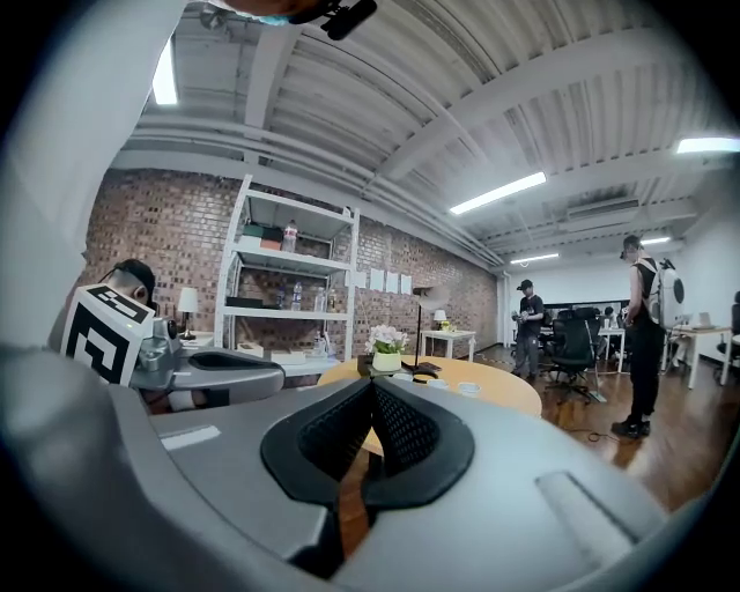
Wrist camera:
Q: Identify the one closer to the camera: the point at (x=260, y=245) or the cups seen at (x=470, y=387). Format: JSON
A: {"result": "cups seen at (x=470, y=387)"}
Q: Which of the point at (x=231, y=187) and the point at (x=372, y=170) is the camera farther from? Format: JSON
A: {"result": "point at (x=372, y=170)"}
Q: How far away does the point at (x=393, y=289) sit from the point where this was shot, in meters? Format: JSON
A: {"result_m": 2.48}
